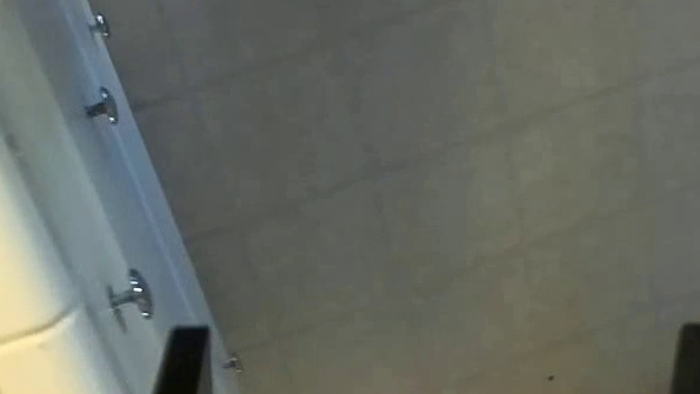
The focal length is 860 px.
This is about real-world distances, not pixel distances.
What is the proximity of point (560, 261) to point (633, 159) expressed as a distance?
219 mm

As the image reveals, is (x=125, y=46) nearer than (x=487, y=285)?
Yes

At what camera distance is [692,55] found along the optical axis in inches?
58.92

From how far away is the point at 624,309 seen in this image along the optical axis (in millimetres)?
1688

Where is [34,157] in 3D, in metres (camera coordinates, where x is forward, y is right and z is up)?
(0.354, -0.132, 0.017)

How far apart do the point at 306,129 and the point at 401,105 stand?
0.158 metres

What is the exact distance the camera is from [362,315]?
60.79 inches

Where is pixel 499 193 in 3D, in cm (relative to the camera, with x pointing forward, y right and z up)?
(151.3, 25.5, 0.4)

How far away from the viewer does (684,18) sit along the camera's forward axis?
1464mm

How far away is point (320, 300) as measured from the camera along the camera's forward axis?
151.0 cm

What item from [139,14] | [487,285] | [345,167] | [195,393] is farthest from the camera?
[487,285]

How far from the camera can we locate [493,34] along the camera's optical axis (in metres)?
1.391

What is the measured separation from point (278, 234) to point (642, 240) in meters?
0.684

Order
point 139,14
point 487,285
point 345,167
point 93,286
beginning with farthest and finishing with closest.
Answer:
point 487,285
point 345,167
point 139,14
point 93,286

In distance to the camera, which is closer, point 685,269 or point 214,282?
point 214,282

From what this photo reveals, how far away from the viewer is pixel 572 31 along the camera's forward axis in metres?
1.424

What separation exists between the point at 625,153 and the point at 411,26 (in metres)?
0.466

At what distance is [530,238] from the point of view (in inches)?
61.63

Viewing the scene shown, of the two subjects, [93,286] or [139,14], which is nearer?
[93,286]

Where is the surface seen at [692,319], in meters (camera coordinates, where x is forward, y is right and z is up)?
(1.738, 0.669, -0.243)

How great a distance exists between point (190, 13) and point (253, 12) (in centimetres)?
9.3

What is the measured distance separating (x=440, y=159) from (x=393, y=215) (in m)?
0.123

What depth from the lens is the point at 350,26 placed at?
4.351ft
